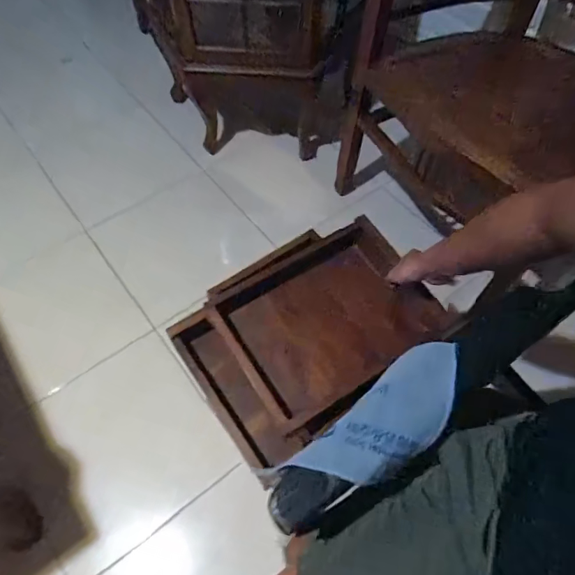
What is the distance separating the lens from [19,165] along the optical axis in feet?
4.877

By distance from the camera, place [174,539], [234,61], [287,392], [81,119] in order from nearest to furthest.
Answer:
[287,392], [174,539], [234,61], [81,119]

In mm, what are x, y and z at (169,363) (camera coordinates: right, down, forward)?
(-309, 200, 1192)

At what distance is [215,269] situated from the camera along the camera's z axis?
160.4cm

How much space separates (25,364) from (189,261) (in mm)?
611

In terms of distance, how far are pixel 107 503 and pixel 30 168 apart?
3.546 ft

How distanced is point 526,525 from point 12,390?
1074 millimetres

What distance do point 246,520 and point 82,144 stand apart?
1.226 m

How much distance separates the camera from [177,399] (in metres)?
1.170

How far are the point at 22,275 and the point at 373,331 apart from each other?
1.004 metres

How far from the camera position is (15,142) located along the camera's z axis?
1.533 metres

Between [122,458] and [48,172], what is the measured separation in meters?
0.966

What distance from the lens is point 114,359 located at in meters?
1.169

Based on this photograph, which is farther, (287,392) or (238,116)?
(238,116)

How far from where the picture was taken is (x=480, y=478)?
1.478 feet

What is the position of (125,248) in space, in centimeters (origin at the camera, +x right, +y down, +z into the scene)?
(-53.1, -12.7, 149.7)

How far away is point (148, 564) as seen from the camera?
959 millimetres

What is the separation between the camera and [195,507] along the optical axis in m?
1.041

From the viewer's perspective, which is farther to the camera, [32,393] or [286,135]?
[286,135]

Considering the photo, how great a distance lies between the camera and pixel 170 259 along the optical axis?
1.552 m

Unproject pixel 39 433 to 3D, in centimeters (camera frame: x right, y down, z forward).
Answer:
(-56.7, 33.4, 104.1)

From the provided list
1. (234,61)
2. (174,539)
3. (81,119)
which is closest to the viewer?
(174,539)

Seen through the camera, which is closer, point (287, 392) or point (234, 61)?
point (287, 392)
